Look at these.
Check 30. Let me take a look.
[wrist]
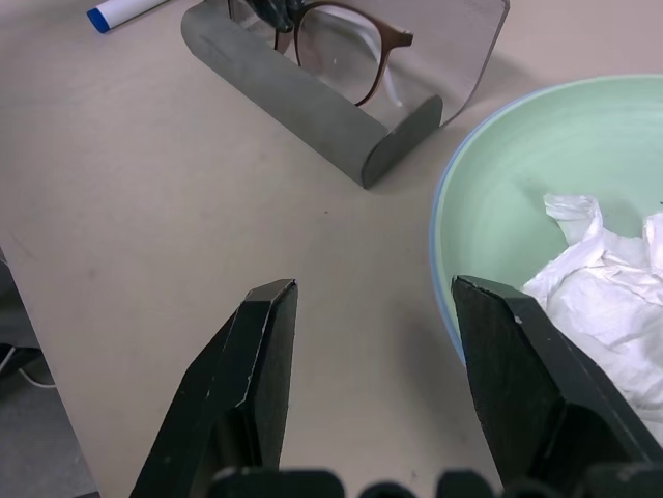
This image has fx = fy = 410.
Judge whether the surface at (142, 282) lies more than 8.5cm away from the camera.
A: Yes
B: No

A

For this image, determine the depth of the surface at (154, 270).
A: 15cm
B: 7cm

A

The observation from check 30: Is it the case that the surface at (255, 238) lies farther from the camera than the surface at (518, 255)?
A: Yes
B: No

A

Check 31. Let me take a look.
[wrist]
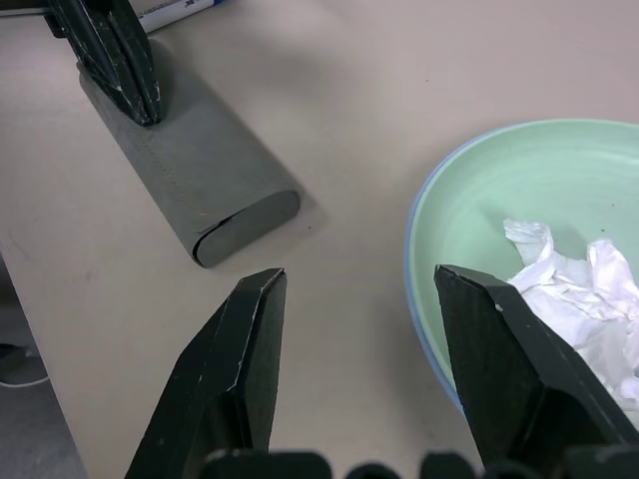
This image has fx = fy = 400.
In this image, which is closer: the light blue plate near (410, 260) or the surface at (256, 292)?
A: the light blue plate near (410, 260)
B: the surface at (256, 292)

B

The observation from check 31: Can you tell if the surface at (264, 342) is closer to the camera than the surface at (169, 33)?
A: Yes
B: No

A

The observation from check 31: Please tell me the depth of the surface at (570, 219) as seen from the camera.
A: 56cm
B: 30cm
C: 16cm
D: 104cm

C

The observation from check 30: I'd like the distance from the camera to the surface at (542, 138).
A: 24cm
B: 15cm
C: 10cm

B

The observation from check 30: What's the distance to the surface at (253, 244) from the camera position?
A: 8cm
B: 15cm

B

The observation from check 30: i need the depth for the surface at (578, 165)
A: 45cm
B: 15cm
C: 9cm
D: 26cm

B

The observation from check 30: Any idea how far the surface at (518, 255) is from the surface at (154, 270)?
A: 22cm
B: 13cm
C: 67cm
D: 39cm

B

